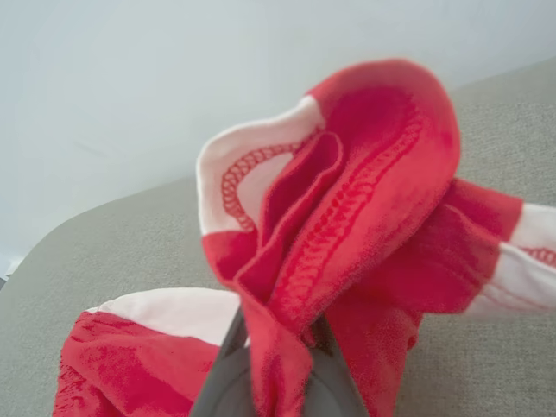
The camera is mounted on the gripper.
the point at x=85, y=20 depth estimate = 49.7 centimeters
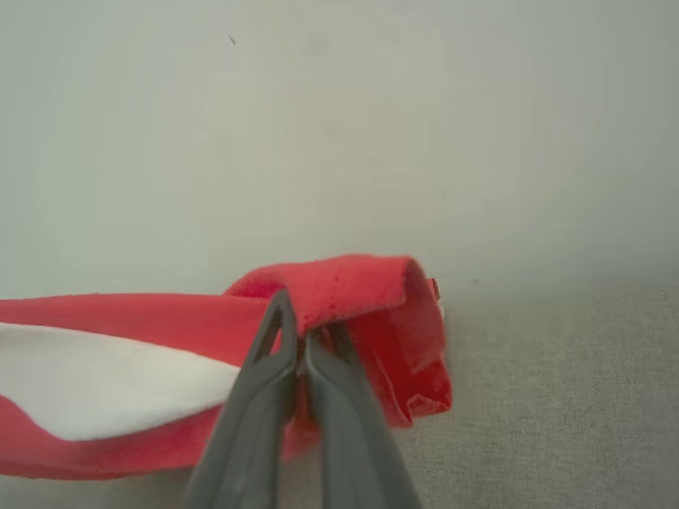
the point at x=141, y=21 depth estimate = 37.3 centimeters
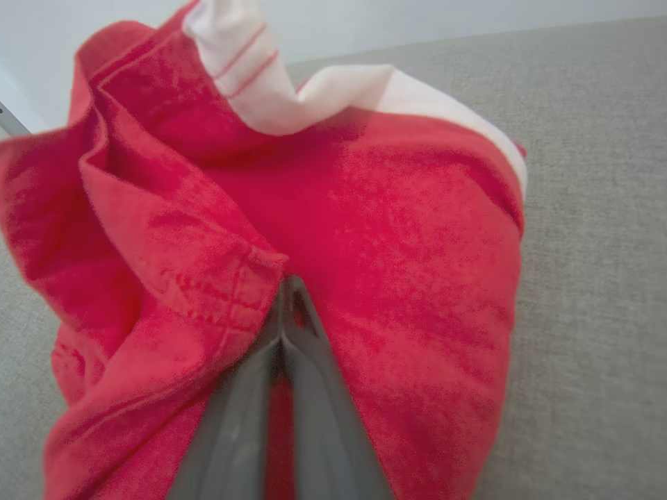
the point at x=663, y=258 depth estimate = 9.9 centimeters
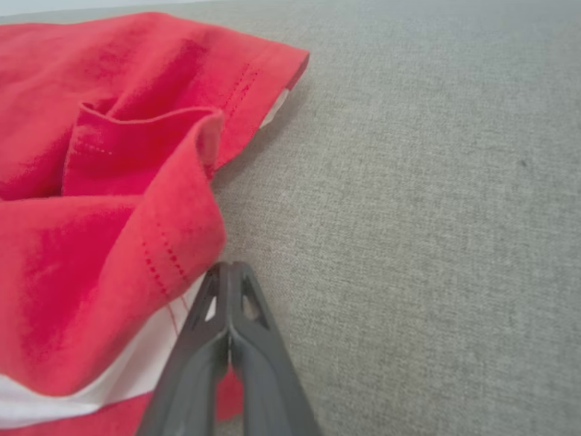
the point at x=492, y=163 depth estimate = 14.3 centimeters
